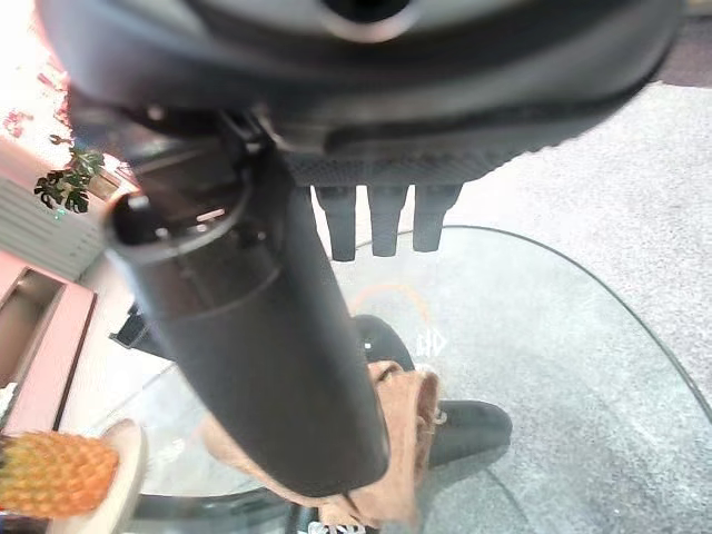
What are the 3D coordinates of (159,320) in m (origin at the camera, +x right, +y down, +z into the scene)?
(-0.037, 0.008, 0.064)

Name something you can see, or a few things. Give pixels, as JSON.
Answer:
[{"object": "cloth", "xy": [389, 446]}]

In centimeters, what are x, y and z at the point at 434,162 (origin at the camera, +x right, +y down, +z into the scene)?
(1.6, -2.3, 6.7)

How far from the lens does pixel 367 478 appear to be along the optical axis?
0.368 feet

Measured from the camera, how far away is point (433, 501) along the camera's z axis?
0.53 meters

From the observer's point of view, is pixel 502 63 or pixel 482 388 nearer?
pixel 502 63

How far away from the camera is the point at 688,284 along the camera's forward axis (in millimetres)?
482

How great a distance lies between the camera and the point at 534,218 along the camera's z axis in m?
0.72

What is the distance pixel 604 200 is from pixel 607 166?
9.1 cm

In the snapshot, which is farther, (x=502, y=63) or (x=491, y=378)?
(x=491, y=378)

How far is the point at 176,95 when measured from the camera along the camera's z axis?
0.05 metres

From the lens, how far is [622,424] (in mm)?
446

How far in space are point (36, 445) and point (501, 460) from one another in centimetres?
60.9

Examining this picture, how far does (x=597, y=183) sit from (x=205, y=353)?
0.81m

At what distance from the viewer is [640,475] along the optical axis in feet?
1.34

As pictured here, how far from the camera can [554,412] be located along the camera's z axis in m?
0.50

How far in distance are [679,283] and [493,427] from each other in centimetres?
34.9
